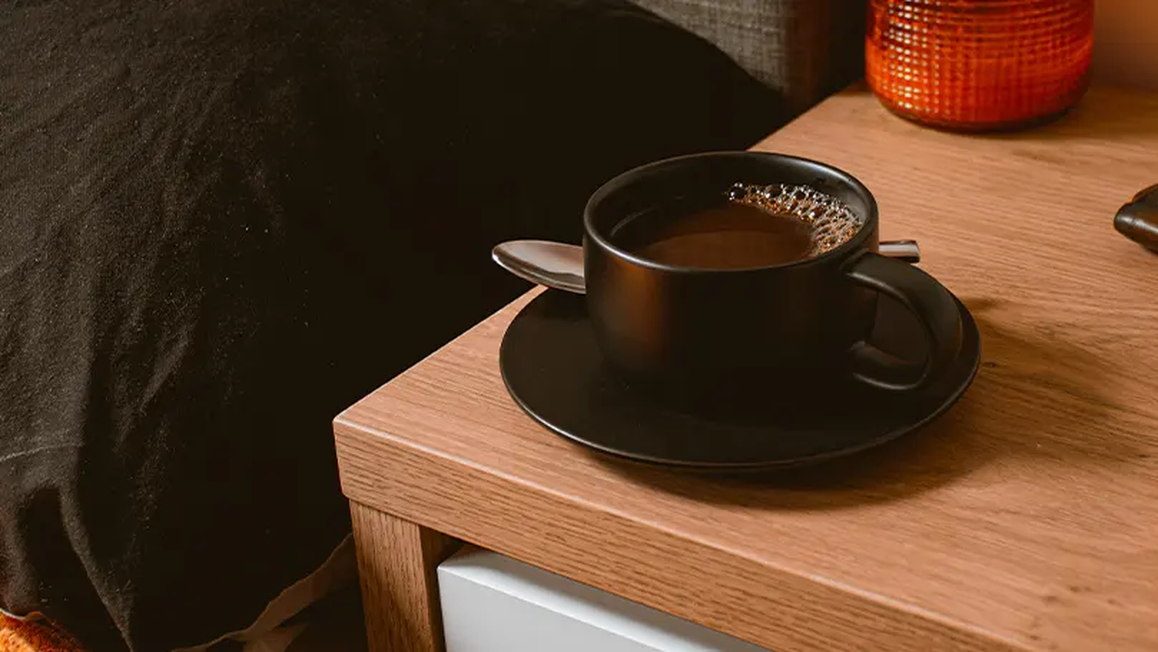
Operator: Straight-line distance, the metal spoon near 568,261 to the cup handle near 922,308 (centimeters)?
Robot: Looks like 15.7 centimeters.
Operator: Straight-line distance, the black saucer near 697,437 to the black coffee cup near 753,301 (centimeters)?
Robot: Looks like 4.8 centimeters.
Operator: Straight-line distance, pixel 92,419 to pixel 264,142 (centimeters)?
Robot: Looks like 14.0 centimeters.
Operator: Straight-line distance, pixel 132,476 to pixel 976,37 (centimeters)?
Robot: Looks like 40.7 centimeters.
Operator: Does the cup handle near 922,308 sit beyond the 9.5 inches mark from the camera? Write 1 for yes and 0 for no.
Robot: 1
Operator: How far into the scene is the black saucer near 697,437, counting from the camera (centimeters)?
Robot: I'd say 60.4 centimeters.
